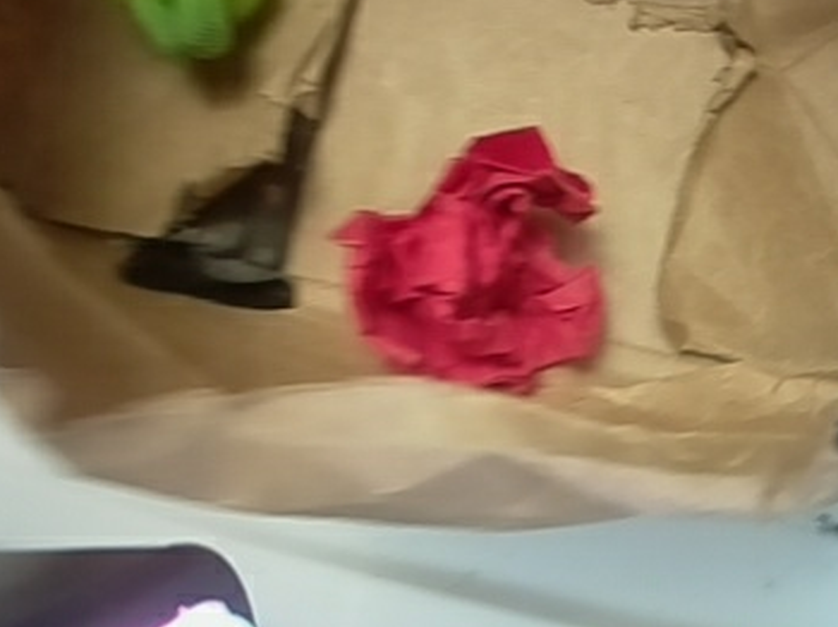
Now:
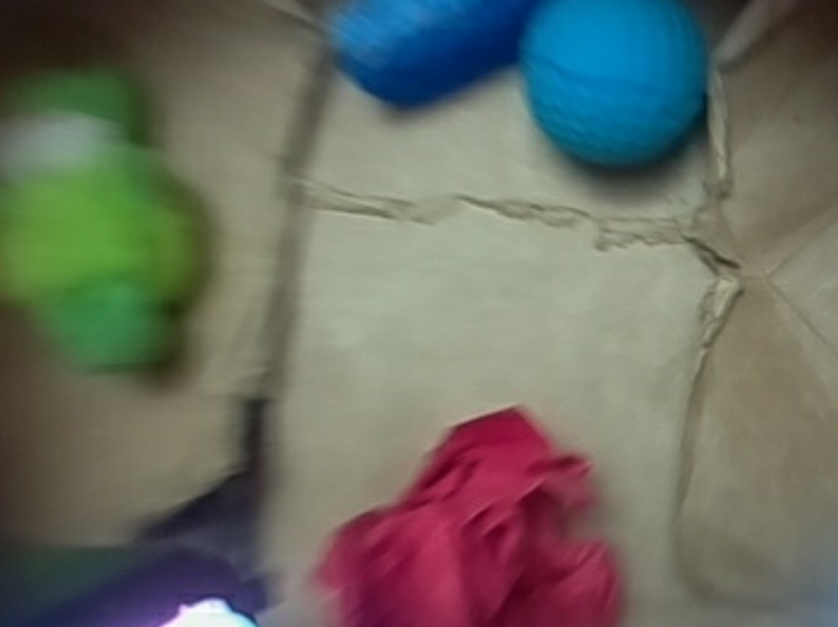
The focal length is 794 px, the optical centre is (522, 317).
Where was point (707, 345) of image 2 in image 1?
[715, 112]
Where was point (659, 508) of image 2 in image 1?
[650, 265]
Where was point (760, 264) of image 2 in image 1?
[776, 56]
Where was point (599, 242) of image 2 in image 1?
[633, 23]
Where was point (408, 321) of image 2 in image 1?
[450, 71]
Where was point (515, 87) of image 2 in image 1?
out of view
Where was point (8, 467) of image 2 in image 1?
[75, 159]
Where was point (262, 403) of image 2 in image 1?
[309, 122]
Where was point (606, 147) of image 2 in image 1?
out of view
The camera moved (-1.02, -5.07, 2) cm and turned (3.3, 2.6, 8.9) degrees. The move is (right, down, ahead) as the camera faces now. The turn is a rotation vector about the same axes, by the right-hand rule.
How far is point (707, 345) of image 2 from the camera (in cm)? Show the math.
Same point in image 1: (715, 112)
Lens distortion: small
With the camera's turn undone = (715, 112) rotated by (-3.3, -2.6, -8.9) degrees = (645, 138)
Parallax in y = 138 - 345 = -207 px
Pixels from centre = 138 - 317 = -179 px
Depth = (focal length × move down - pixels from centre × move ahead) / parallax = (794 × (-5.07) - (-179) × 2) / (-207) = (-4025.58 - (-358)) / (-207) = -3667.58 / (-207) = 17.7 cm
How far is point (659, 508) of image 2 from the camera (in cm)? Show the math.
Same point in image 1: (650, 265)
Lens distortion: small
With the camera's turn undone = (650, 265) rotated by (-3.3, -2.6, -8.9) degrees = (607, 295)
Parallax in y = 295 - 508 = -213 px
Pixels from centre = 295 - 317 = -22 px
Depth = (focal length × move down - pixels from centre × move ahead) / parallax = (794 × (-5.07) - (-22) × 2) / (-213) = (-4025.58 - (-44)) / (-213) = -3981.58 / (-213) = 18.7 cm
